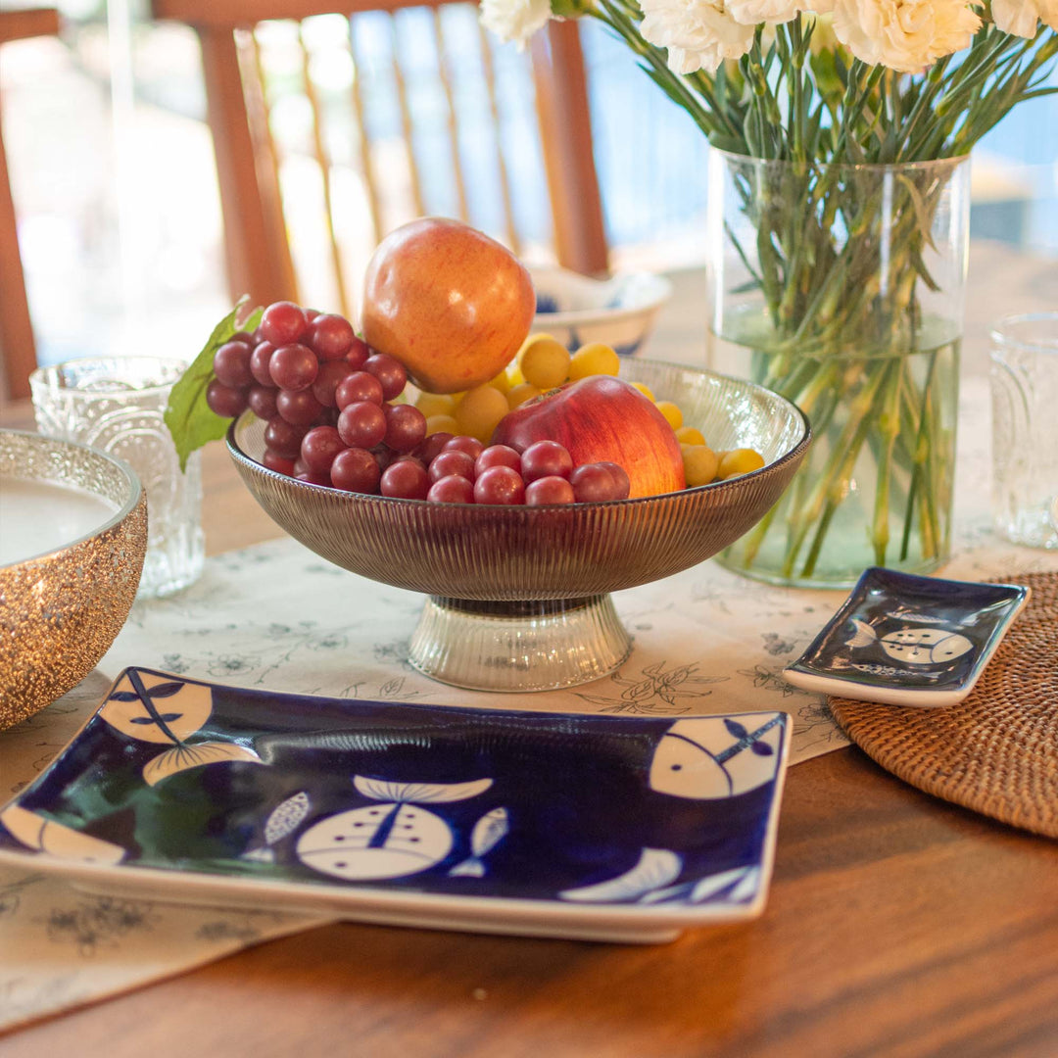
(1) distance camera the small square blue dish located at (908, 640)
Answer in a sentence.
Solution: The estimated depth of the small square blue dish located at (908, 640) from the camera is 826 mm.
(2) distance camera the bunch of red grapes located at (374, 428)
Answer in a sentence.
Solution: The estimated depth of the bunch of red grapes located at (374, 428) from the camera is 795 mm.
(3) distance camera the clear glass vase located at (844, 351)
Answer in a sentence.
Solution: The estimated depth of the clear glass vase located at (844, 351) from the camera is 918 mm.
(4) distance camera pixel (51, 572)
Answer in a sentence.
Solution: The estimated depth of pixel (51, 572) from the camera is 740 mm.
(5) distance camera the brown ribbed glass bowl located at (541, 542)
Answer in a sentence.
Solution: The estimated depth of the brown ribbed glass bowl located at (541, 542) from the camera is 755 mm.
(6) distance camera the second textured glass located at (140, 441)
Answer in a sentence.
Solution: The estimated depth of the second textured glass located at (140, 441) from the camera is 951 mm.
